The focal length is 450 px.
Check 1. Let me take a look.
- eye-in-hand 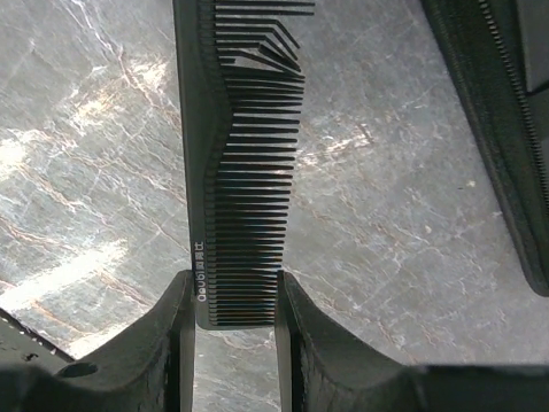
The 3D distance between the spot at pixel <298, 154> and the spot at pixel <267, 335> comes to five inches.
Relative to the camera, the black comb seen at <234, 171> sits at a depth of four inches.
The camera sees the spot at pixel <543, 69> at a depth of six inches.
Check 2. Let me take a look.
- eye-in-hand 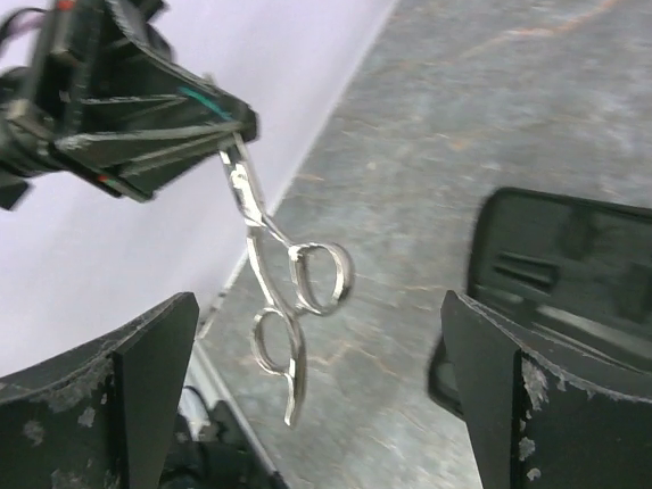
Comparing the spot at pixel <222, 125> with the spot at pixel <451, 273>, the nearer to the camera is the spot at pixel <222, 125>.
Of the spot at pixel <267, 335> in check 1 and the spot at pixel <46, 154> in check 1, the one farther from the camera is the spot at pixel <267, 335> in check 1.
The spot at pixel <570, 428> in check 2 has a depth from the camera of three inches.
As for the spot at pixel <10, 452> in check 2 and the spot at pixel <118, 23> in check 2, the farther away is the spot at pixel <118, 23> in check 2.
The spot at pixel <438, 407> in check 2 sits seventeen inches from the camera.
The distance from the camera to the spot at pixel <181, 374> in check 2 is five inches.
